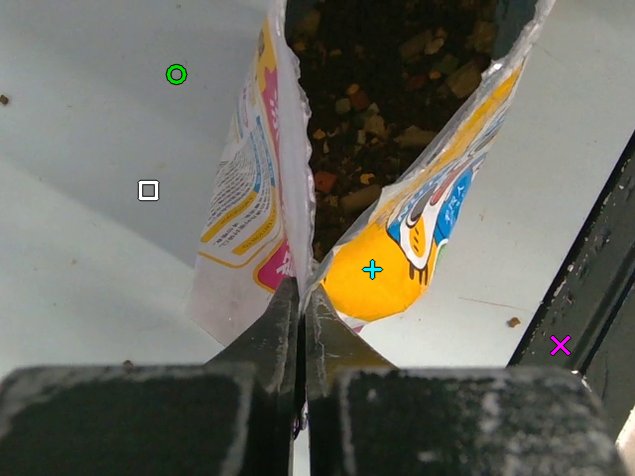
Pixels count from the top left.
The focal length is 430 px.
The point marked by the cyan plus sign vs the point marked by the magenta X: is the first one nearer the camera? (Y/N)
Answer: Y
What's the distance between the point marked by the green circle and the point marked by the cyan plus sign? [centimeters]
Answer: 32.5
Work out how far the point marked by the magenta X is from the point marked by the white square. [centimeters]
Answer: 42.3
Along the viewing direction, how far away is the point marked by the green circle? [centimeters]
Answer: 41.2
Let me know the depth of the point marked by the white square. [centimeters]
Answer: 40.6
